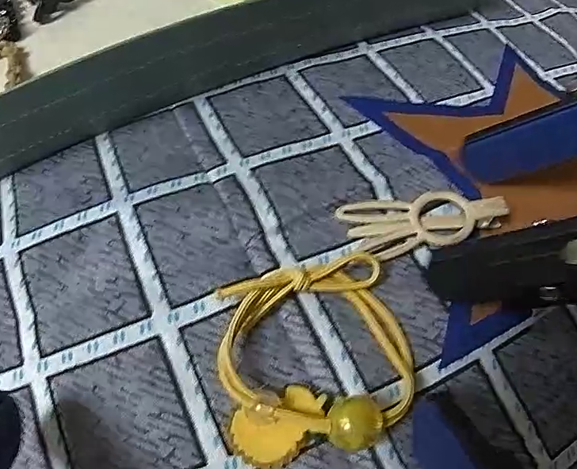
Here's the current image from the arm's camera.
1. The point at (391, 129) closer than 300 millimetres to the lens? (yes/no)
yes
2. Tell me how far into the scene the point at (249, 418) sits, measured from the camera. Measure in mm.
about 109 millimetres
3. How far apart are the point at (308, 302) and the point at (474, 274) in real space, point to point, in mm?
about 45 millimetres
